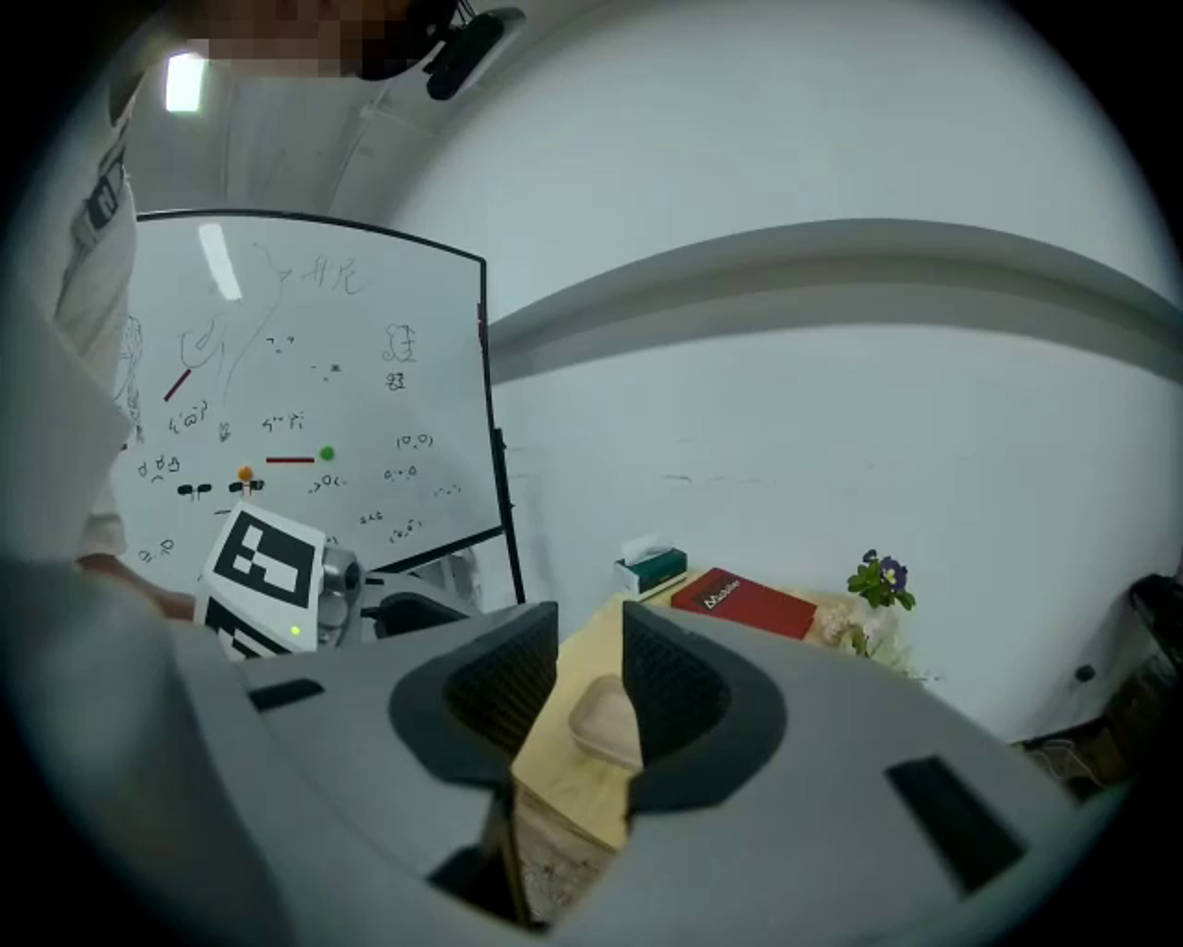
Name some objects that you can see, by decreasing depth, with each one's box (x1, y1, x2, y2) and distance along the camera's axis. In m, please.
green tissue box: [614, 547, 688, 597], 0.551 m
red box: [671, 568, 817, 640], 0.498 m

